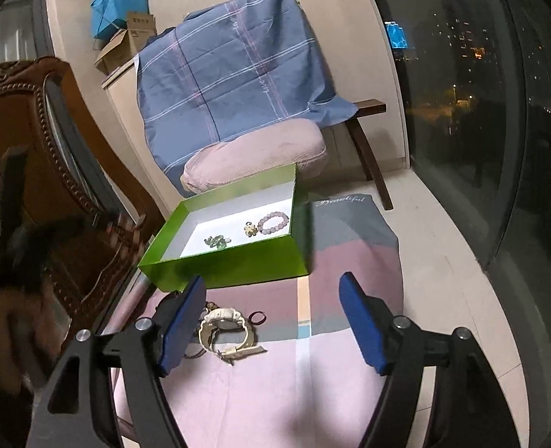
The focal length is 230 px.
Estimate depth: point (326, 135). A rough figure will do. -> 1087 mm
Point (130, 61) and point (311, 282): which is further from the camera? -> point (130, 61)
From where this photo was taken, how far away is point (282, 182)? A rough figure will do. -> 438 mm
Order point (348, 161) and point (106, 319) by distance to the camera: which is closest? -> point (106, 319)
